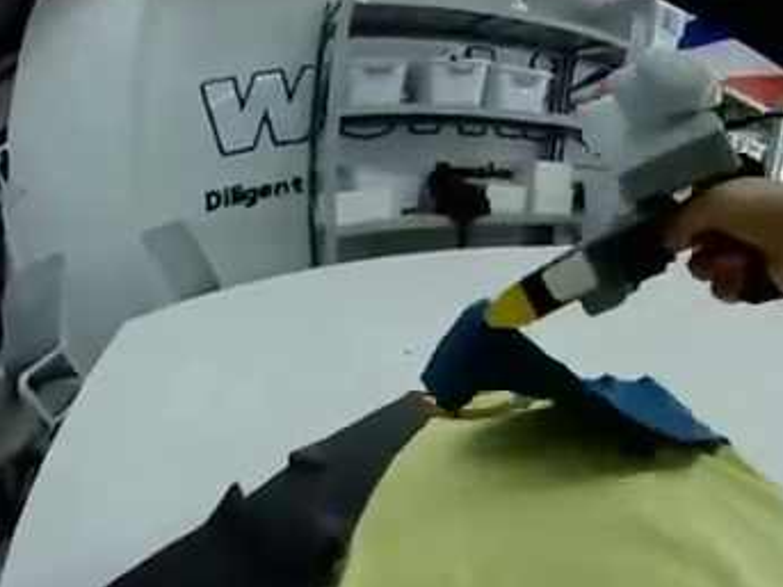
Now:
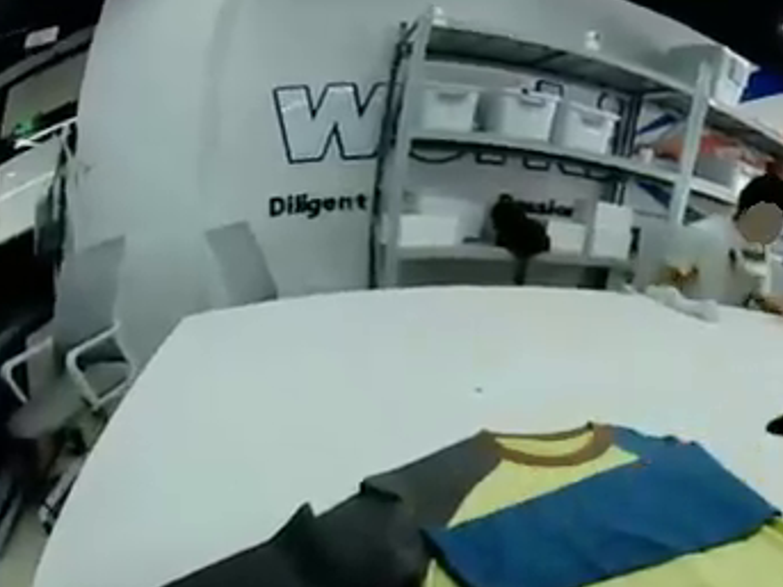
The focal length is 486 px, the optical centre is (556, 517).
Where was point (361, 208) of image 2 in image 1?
[298, 192]
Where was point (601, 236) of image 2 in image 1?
[542, 194]
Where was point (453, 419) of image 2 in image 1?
[382, 385]
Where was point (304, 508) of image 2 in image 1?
[233, 488]
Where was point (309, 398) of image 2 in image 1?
[242, 382]
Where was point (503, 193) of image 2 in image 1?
[439, 161]
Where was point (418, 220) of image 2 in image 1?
[355, 196]
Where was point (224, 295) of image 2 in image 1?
[166, 295]
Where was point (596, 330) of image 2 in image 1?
hidden
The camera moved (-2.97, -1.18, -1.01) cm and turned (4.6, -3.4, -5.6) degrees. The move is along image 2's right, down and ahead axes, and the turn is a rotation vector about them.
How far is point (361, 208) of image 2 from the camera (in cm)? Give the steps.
In image 1: (298, 192)
Lens distortion: too large to triangulate
Depth by eye ≈ 202.8 cm
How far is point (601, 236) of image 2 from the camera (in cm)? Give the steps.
In image 1: (542, 194)
Lens distortion: too large to triangulate
Depth by eye ≈ 226.4 cm
